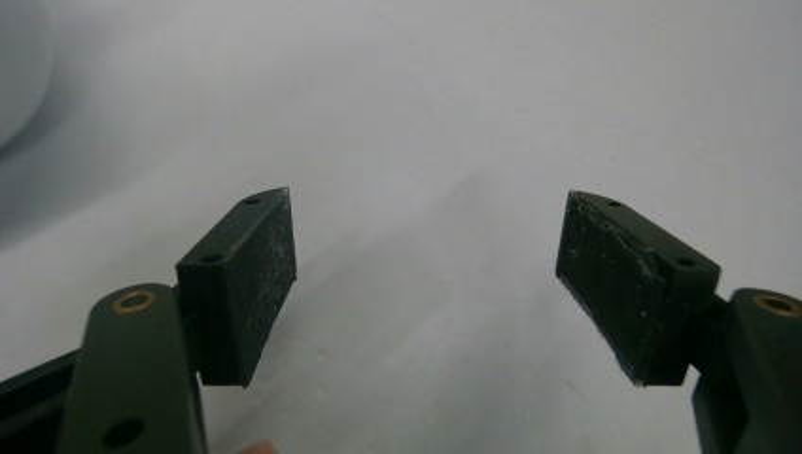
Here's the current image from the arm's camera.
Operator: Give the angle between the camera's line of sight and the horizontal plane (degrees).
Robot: 66
